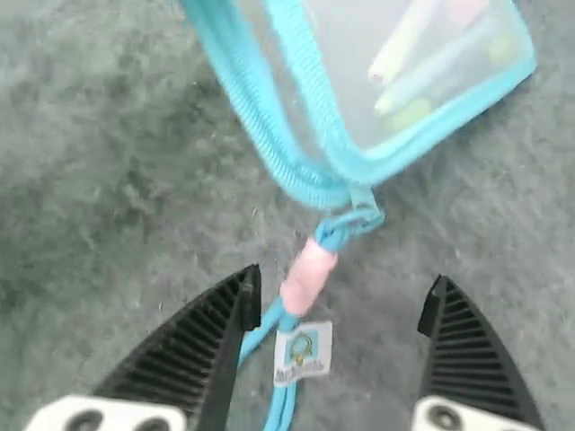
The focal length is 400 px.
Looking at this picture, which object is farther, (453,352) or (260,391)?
(260,391)

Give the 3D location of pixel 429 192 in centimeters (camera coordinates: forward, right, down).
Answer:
(22.9, 7.5, -1.3)

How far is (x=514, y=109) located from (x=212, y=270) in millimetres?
202

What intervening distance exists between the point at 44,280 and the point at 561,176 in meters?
0.288

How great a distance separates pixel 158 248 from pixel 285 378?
0.090 metres

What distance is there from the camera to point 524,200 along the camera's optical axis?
238 mm

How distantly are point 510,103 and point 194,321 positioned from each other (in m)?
0.233

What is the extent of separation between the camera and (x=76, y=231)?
195 millimetres

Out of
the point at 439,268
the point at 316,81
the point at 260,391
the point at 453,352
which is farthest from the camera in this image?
the point at 439,268

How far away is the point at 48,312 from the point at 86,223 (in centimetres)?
4.4

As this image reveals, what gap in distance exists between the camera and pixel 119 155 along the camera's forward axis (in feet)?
0.667

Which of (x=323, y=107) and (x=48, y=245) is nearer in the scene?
(x=323, y=107)

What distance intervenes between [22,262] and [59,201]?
0.033m

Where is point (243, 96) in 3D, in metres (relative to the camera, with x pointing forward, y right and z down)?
(0.145, -0.019, -0.043)

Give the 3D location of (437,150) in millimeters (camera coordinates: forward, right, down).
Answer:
(234, 82, -38)

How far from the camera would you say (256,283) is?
124 millimetres

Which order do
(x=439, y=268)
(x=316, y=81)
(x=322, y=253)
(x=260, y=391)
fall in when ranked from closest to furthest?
(x=316, y=81)
(x=322, y=253)
(x=260, y=391)
(x=439, y=268)

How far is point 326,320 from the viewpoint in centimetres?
20.8

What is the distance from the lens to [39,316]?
187mm

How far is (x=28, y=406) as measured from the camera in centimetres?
18.1

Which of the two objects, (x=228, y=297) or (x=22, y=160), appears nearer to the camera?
(x=228, y=297)

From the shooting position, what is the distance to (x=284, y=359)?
0.202 metres

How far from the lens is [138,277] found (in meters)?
0.196
